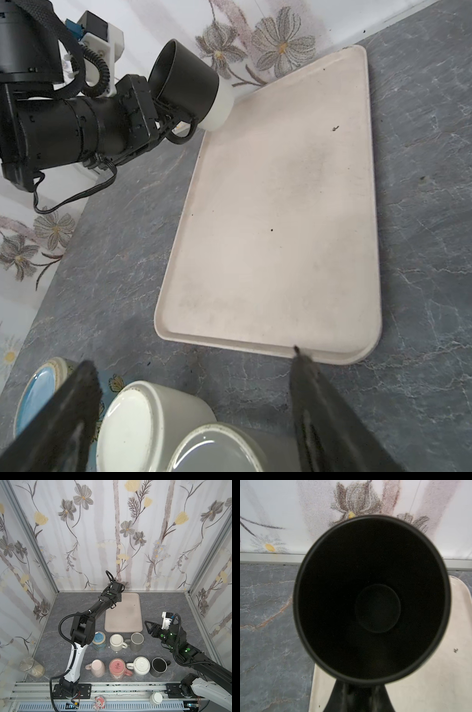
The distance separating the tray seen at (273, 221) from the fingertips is 29.4 centimetres.
